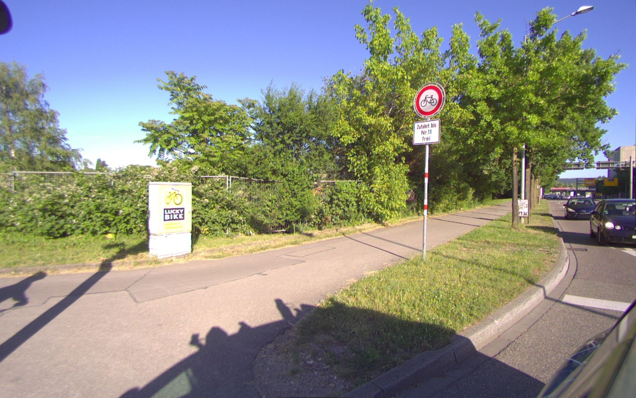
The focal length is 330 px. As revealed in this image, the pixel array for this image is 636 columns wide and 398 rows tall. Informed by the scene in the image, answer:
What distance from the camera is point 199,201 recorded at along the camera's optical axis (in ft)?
32.9

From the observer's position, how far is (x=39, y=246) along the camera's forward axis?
7548mm

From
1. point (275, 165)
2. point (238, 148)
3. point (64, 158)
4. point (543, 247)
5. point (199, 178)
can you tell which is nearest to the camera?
point (543, 247)

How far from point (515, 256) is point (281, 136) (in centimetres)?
783

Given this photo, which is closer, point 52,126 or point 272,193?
point 272,193

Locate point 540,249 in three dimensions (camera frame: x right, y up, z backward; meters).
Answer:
(5.72, -1.32, -8.29)

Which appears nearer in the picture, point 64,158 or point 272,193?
point 272,193

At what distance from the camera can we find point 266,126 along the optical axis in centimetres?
1223

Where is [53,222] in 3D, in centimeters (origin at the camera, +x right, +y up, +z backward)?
(-732, -73, -925)

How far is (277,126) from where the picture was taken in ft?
36.5

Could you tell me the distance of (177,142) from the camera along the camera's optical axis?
38.5 ft

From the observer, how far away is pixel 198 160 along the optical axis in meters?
11.9

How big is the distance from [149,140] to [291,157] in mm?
4933

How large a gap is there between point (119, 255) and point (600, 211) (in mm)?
14399

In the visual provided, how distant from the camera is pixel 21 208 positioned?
9.67 m

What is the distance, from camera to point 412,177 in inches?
742

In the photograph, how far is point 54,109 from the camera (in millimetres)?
29691

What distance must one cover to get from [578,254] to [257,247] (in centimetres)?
849

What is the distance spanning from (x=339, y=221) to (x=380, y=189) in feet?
7.08

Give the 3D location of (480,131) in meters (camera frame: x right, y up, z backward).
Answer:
(6.97, 2.56, -13.75)

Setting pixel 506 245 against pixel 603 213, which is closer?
pixel 506 245

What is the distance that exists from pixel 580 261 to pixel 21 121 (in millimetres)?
35493

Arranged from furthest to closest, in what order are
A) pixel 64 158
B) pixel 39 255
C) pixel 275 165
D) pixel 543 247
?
pixel 64 158 → pixel 275 165 → pixel 543 247 → pixel 39 255
